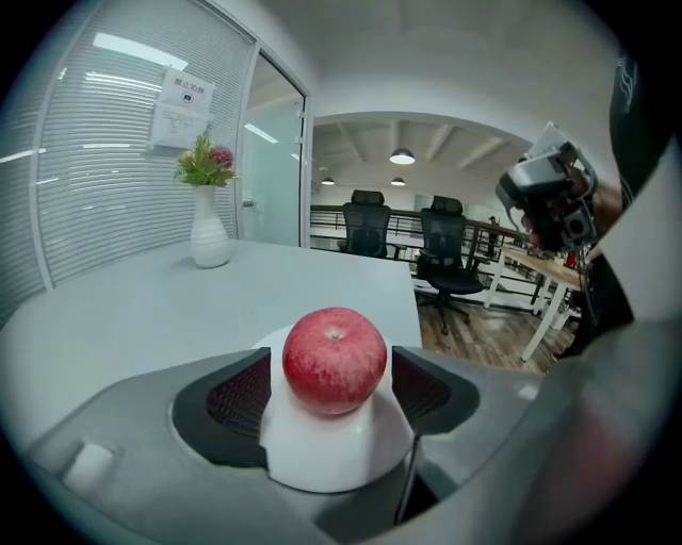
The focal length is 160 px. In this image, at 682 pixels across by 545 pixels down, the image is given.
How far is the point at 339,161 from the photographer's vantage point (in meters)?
4.492

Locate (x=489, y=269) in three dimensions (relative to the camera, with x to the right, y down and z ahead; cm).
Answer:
(234.4, -1.6, 198.9)

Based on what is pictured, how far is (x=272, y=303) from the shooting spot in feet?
0.763

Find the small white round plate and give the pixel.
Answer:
(339, 461)

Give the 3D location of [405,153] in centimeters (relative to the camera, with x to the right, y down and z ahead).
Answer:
(127.5, -229.4, 260.7)

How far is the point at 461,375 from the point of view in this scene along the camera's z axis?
4.5 cm

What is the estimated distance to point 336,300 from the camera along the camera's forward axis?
254 mm

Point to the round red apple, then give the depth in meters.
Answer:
(333, 361), 0.071 meters

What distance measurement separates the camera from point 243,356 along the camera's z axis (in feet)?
0.222

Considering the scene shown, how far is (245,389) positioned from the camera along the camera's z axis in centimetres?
5.7

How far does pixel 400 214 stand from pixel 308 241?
3.803 ft

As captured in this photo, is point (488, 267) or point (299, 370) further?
point (488, 267)

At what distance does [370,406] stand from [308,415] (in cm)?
4.4

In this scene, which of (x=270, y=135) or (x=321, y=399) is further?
(x=270, y=135)

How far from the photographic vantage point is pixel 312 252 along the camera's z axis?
1.722 ft

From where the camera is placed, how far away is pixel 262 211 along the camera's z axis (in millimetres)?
1668

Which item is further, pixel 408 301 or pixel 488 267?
pixel 488 267

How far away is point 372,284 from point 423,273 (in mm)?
1404

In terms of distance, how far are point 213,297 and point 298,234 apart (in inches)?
70.81
